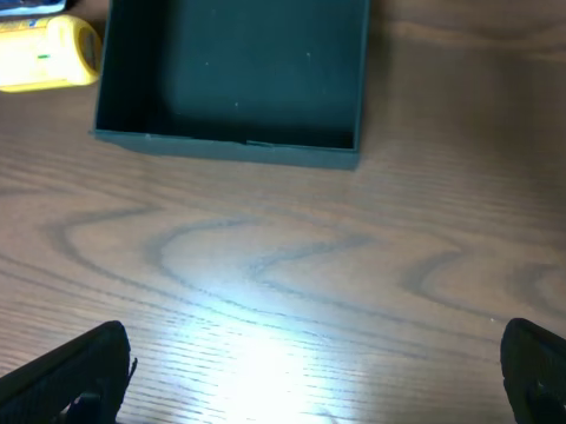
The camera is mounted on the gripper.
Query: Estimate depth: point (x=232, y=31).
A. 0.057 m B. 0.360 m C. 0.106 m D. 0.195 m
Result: B.
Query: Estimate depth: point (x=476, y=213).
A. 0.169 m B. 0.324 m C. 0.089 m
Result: B.
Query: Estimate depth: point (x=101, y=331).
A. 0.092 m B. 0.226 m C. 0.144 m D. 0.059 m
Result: A.
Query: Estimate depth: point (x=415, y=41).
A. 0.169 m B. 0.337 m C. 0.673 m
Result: B.
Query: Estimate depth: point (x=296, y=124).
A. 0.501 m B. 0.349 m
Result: B.
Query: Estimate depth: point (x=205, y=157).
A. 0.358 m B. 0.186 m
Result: A.
